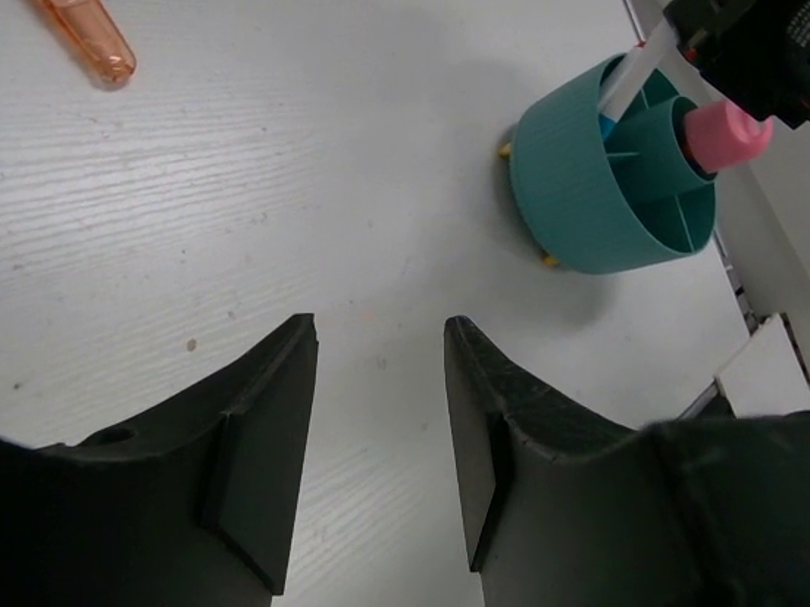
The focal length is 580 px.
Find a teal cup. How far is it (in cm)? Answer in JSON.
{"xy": [621, 203], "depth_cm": 35.6}
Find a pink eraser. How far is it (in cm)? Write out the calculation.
Pixel: (725, 137)
Edge pixels: (717, 102), (739, 161)
Size in the image = √((739 − 717)² + (161 − 102)²) = 63 px
Actual size ≈ 3.9 cm
Distance = focal length × actual size / size in the image = 580 × 3.9 / 63 = 35.9 cm
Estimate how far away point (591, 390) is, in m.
0.445
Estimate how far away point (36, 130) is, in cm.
25.4
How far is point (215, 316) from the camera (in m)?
0.283
